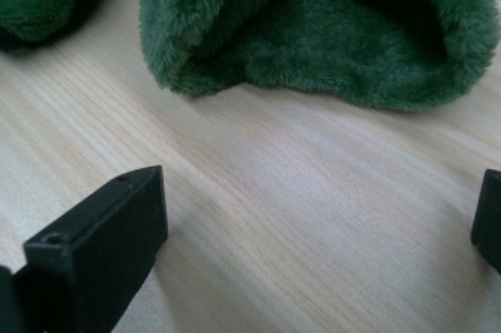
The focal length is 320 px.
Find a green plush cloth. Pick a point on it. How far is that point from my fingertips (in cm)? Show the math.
Where the fingertips would meet: pixel (312, 173), depth: about 11.2 cm
Green plush cloth: pixel (382, 40), depth: about 12.2 cm
Forward = object depth - fingertip depth = 12.2 - 11.2 = 1.0 cm
Right of the fingertips: about 2.8 cm
Down from the fingertips: about -4.9 cm
Total distance = sqrt(forward^2 + right^2 + down^2) = sqrt(1.0^2 + 2.8^2 + (-4.9)^2) = 5.7 cm
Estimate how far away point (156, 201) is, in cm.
7.4
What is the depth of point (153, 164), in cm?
10.9
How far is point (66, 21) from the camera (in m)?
0.131
